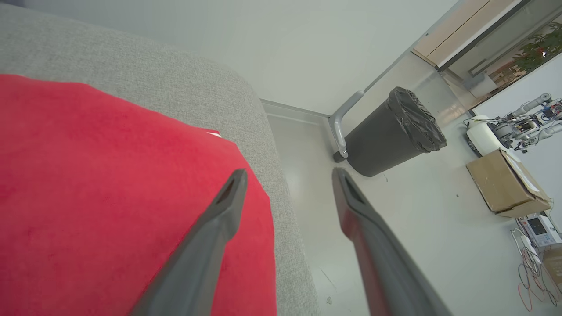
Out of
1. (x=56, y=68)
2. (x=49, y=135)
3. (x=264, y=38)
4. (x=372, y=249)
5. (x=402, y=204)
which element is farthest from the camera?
(x=402, y=204)

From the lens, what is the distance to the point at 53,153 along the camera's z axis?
10.2 cm

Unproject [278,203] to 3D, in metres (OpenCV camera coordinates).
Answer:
(-0.003, 0.049, 0.230)

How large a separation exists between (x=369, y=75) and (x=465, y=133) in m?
2.205

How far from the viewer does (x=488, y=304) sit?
1.010m

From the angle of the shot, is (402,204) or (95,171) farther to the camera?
(402,204)

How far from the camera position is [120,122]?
0.415 ft

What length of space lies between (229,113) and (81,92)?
0.154 metres

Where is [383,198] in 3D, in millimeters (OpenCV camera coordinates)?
(475, 194, 1014)

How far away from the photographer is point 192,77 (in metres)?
0.271

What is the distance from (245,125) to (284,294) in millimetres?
185

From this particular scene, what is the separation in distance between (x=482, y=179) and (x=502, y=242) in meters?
0.475

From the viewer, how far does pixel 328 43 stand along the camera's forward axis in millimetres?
635

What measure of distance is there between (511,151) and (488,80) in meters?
2.401

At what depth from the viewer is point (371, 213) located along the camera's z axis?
0.078 metres

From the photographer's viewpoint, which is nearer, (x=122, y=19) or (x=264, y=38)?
(x=122, y=19)

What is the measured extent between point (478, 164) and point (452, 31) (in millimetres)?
2071

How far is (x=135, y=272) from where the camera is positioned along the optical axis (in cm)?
10.3

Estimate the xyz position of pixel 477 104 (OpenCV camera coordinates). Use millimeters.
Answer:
(2967, -801, 3207)

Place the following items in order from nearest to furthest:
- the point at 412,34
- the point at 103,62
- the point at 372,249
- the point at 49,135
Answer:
the point at 372,249
the point at 49,135
the point at 103,62
the point at 412,34

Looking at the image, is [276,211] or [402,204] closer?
[276,211]

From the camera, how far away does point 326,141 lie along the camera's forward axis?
3.310 ft

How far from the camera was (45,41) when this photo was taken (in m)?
0.188
